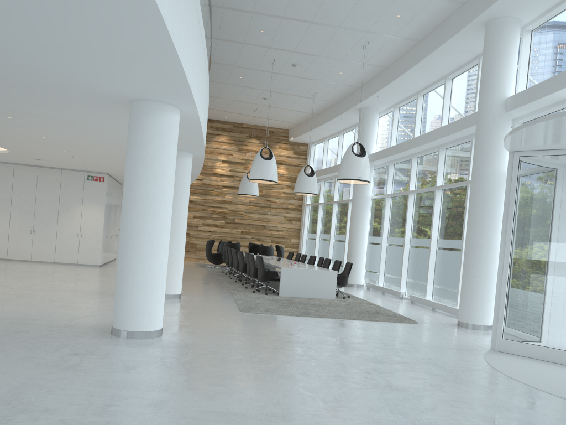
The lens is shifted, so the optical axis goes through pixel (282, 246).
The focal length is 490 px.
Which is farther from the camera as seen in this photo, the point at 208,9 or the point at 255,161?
the point at 255,161

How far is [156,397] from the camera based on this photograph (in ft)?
14.0

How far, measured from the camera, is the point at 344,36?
1247cm

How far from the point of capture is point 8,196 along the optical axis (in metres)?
15.5

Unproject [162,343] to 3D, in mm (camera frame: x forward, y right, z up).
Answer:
(6278, -1540, -1239)

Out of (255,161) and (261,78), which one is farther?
(261,78)

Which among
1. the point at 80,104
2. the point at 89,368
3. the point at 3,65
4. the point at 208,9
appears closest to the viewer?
the point at 89,368

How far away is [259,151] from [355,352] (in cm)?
904

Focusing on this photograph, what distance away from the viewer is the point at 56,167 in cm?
1576

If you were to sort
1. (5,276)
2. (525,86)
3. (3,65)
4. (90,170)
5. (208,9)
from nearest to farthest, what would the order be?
(3,65), (208,9), (525,86), (5,276), (90,170)

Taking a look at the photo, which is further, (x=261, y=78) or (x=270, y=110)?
(x=270, y=110)

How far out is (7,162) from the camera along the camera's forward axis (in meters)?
15.5

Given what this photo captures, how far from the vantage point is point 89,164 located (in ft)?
46.1

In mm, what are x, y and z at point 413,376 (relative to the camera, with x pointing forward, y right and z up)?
(5713, 1517, -1514)

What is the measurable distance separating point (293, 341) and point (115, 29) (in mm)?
4627

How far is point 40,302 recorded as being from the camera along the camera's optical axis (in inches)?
332

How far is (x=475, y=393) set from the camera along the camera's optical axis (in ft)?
17.2

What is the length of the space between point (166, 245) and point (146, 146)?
51.9 inches

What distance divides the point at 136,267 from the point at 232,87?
41.8 ft

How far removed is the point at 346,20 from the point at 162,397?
10.1 meters

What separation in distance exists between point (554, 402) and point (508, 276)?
281 cm

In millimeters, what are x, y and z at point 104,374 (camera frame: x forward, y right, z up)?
(4787, -1746, -1247)

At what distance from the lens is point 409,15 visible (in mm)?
11034
